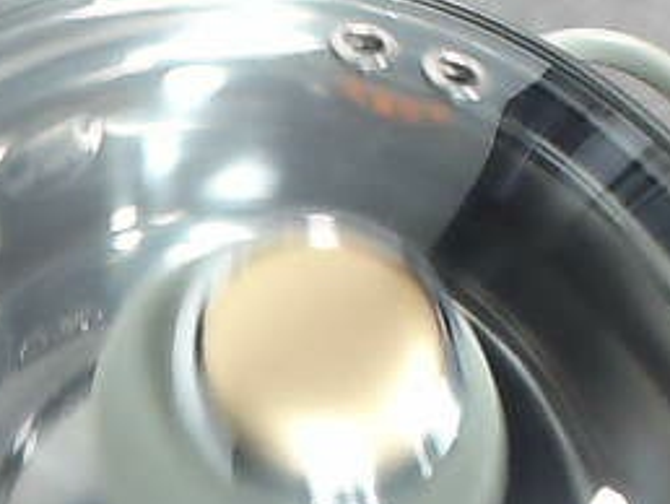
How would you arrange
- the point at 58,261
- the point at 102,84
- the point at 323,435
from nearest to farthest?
the point at 323,435, the point at 102,84, the point at 58,261

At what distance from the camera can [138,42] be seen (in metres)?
0.279

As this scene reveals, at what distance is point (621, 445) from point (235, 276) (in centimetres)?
15.6

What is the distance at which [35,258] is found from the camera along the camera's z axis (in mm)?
290

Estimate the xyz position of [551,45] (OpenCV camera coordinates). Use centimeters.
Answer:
(5.5, -5.3, 29.7)

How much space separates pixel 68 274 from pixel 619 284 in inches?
5.44

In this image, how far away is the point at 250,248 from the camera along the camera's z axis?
0.647 ft

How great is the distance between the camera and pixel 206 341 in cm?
18.7

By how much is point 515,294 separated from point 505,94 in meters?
0.060

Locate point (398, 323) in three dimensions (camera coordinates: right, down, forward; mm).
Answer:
(10, 11, 193)

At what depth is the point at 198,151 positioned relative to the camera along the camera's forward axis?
0.985 ft

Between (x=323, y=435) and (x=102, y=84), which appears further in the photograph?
(x=102, y=84)

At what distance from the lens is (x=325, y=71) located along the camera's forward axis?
29.0 cm

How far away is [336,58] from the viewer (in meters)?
0.288

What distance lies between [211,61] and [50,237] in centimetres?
5.8

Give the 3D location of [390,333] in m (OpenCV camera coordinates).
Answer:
(0.009, 0.013, 0.192)

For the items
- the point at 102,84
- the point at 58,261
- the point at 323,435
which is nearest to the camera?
the point at 323,435

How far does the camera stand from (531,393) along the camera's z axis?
34.2 centimetres

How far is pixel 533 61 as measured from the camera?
0.292m

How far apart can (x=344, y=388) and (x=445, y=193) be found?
133 millimetres

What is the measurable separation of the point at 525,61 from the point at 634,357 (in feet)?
0.256
